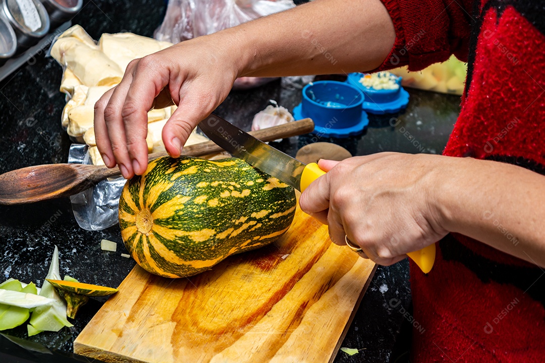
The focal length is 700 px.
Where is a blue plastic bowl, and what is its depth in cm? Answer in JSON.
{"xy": [333, 108], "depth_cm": 99.1}
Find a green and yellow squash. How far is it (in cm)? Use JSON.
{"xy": [201, 214], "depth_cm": 69.5}
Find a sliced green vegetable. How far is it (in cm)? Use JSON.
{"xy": [55, 308], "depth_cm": 68.5}
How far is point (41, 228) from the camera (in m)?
0.793
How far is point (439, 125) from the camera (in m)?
1.080
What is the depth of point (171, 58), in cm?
68.0
